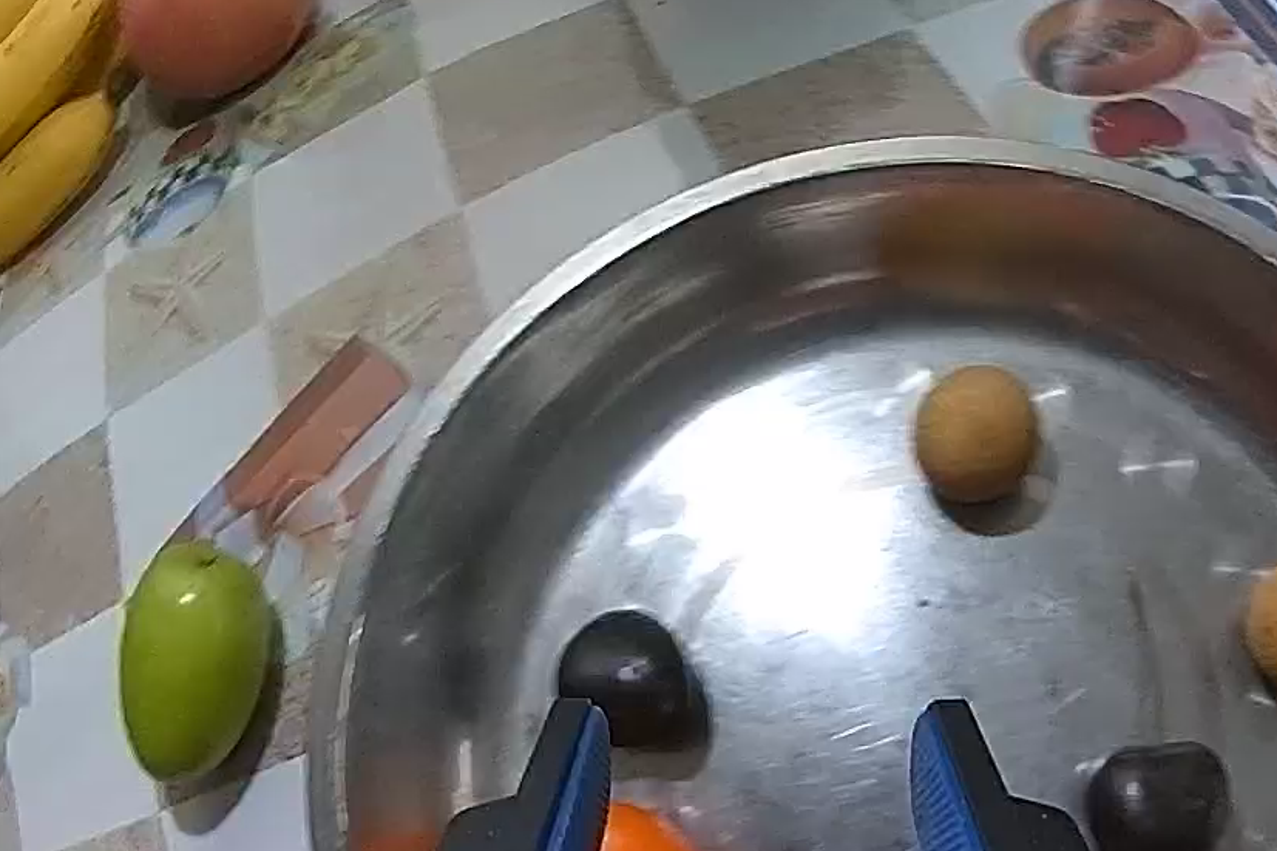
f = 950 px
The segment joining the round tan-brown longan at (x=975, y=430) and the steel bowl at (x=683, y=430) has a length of 7 centimetres.
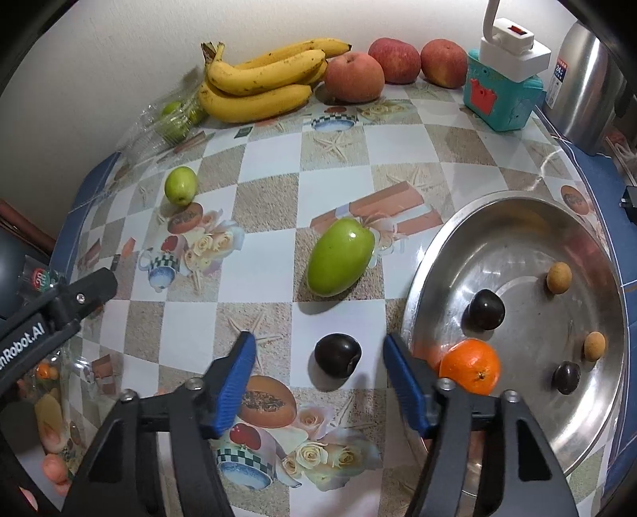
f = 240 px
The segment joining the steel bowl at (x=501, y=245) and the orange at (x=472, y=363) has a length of 10 centimetres.
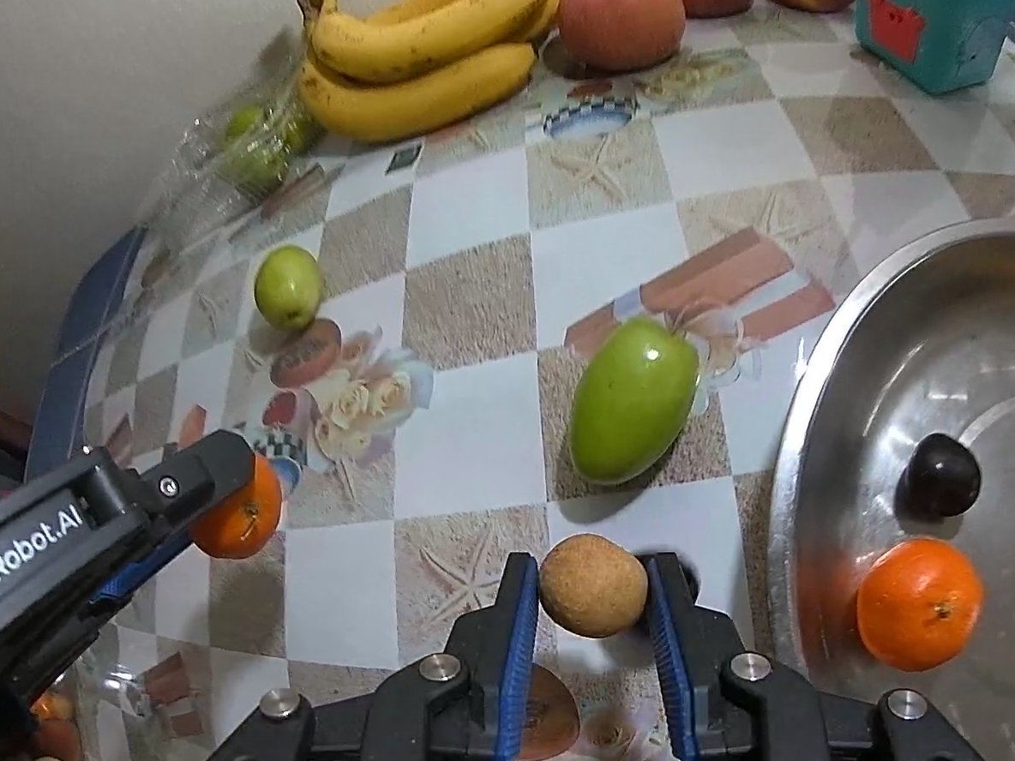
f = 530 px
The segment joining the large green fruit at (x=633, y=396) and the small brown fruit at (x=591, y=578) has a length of 6 centimetres.
